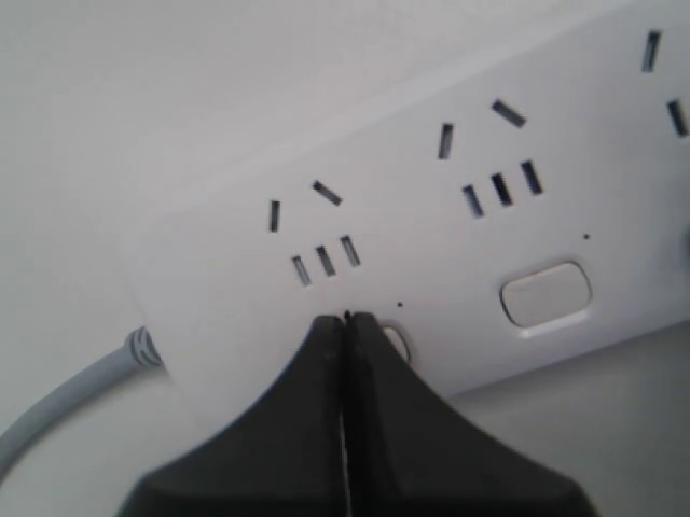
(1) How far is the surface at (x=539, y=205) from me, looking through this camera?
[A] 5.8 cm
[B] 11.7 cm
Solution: B
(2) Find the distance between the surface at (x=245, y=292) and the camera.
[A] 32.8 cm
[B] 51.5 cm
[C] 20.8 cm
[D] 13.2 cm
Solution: D
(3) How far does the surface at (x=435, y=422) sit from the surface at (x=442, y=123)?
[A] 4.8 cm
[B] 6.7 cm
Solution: B
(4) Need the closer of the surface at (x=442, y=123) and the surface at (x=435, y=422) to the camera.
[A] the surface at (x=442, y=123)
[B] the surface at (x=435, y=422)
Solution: B
